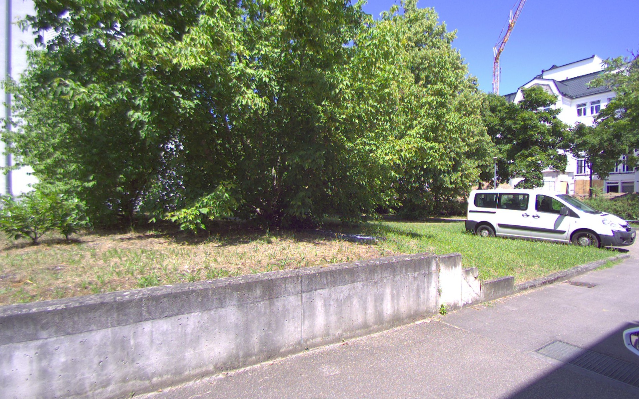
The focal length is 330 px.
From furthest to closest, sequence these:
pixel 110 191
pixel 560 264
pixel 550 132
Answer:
pixel 550 132 → pixel 560 264 → pixel 110 191

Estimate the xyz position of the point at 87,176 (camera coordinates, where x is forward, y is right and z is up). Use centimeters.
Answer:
(547, -391, 41)

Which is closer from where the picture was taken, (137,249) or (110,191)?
(137,249)

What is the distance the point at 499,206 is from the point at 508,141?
1834 cm

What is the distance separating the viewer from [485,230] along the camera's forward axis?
12168mm

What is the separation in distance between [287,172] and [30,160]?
5755mm

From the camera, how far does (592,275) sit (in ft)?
22.2

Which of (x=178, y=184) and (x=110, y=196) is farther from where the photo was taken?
(x=110, y=196)

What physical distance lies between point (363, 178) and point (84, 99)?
5.61m

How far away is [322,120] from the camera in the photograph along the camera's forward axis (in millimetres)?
5707

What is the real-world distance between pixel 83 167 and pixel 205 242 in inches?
110

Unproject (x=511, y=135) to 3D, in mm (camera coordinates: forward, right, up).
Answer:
(25803, 14946, 5036)

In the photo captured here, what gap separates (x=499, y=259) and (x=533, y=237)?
4407 mm

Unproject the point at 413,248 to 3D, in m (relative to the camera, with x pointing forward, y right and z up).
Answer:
(5.47, 1.52, -0.74)

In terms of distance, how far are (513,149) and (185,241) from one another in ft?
91.7

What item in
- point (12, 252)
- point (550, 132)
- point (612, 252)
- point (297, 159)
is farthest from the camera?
point (550, 132)

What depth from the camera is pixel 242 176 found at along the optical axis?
628 centimetres

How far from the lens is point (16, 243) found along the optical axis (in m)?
4.79

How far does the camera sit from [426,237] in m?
7.73

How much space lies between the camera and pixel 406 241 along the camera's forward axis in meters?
6.37

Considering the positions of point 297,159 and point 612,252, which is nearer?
point 297,159

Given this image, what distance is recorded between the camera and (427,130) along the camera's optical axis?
7.12m

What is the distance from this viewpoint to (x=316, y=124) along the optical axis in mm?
5916
